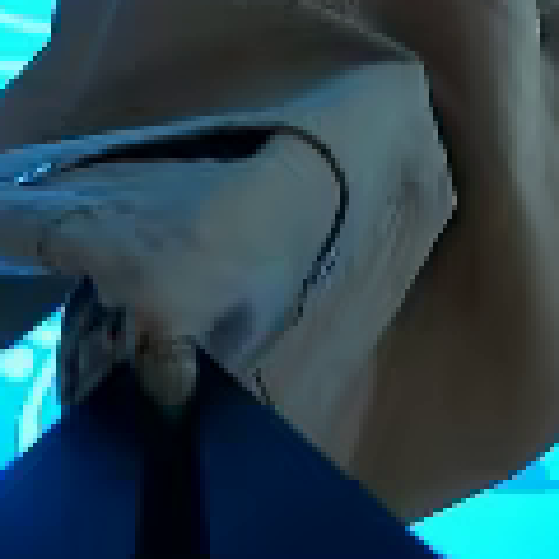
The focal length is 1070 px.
**Question:** From this vantage point, how far off is pixel x=39, y=365? In cm, please.
**Answer:** around 47.1 cm

**Question:** What's the distance between pixel x=39, y=365 and pixel x=556, y=547? In cm, please.
**Answer:** around 24.5 cm

**Question:** Estimate the true distance between pixel x=524, y=491 and pixel x=538, y=482. In cm, please.
**Answer:** around 0.8 cm

